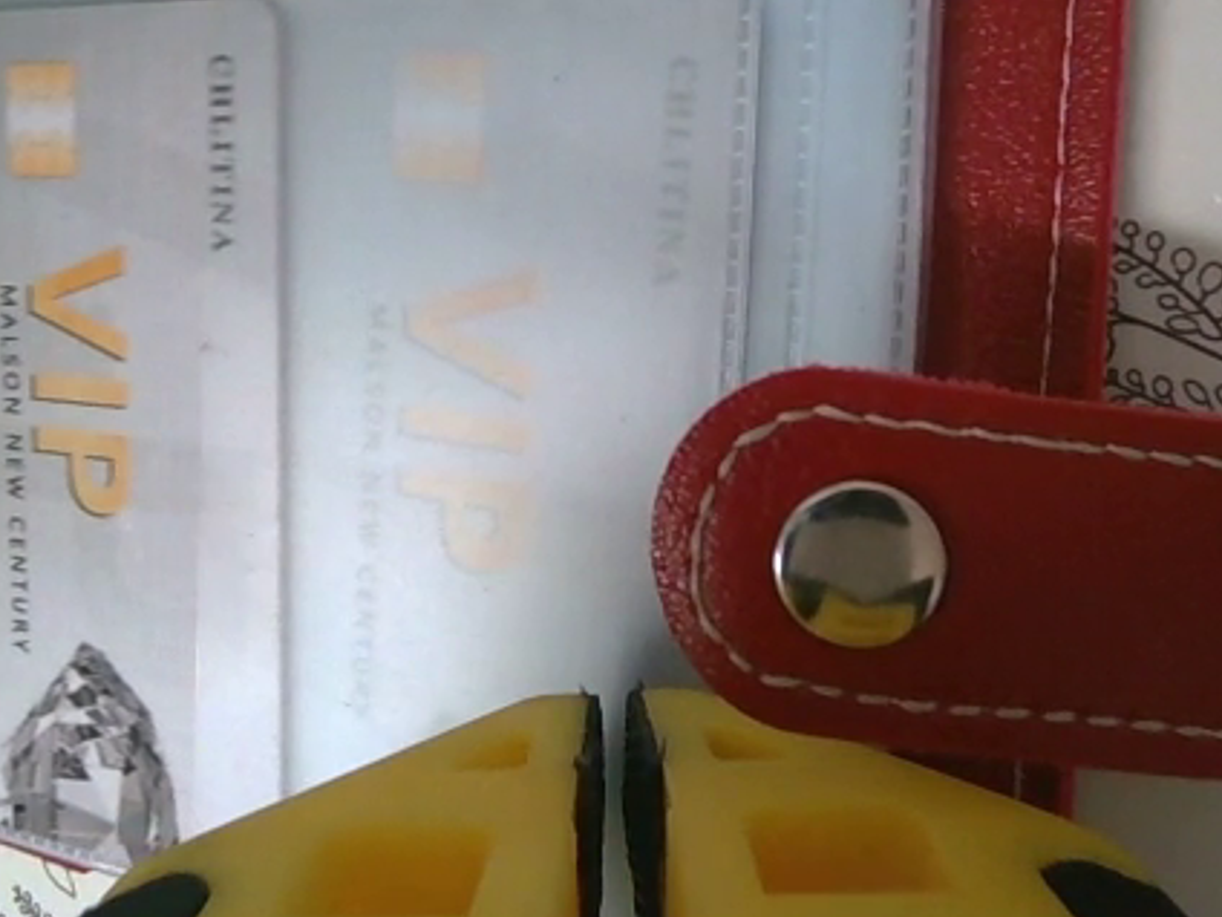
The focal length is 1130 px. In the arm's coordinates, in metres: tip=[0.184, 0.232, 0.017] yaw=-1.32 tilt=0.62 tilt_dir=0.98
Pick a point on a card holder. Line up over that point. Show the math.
Card holder: pixel (1030, 56)
Spot straight below the gripper: (656, 714)
Gap right in the picture ~ 0.033 m
Gap up in the picture ~ 0.052 m
Picture right, in the arm's axes = (cos(yaw), sin(yaw)) = (cos(-1.32), sin(-1.32)) = (0.248, -0.969)
Picture up, in the arm's axes = (-sin(yaw), cos(yaw)) = (0.969, 0.248)
Move = gap right * picture right + gap up * picture up = 0.033 * (0.248, -0.969) + 0.052 * (0.969, 0.248) = (0.059, -0.019) m
Target = tip + move = (0.184, 0.232) + (0.059, -0.019) = (0.243, 0.213) m
Distance to move = sqrt(0.059**2 + (-0.019)**2) = 0.062 m
Lined up before the move (within 0.02 m)? 0.062 >= 0.02, so no
